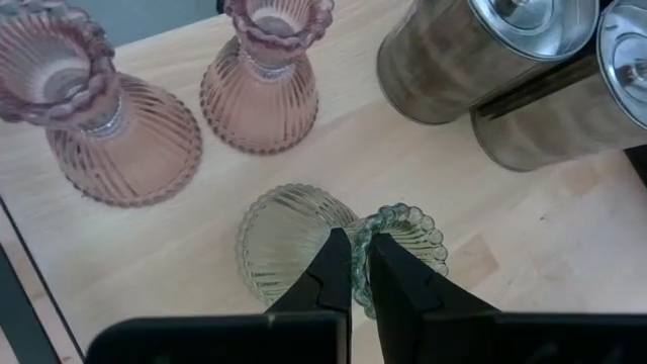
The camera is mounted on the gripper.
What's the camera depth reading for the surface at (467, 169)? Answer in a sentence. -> In this image, the depth of the surface at (467, 169) is roughly 22.7 cm.
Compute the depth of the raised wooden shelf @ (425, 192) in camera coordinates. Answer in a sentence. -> The raised wooden shelf @ (425, 192) is at a depth of 21.6 cm.
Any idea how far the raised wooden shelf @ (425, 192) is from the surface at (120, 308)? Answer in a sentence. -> The real-world distance between the raised wooden shelf @ (425, 192) and the surface at (120, 308) is approximately 18.6 cm.
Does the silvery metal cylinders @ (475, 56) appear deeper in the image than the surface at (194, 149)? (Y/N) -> N.
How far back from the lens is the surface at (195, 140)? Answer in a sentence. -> The surface at (195, 140) sits 17.4 cm from the camera.
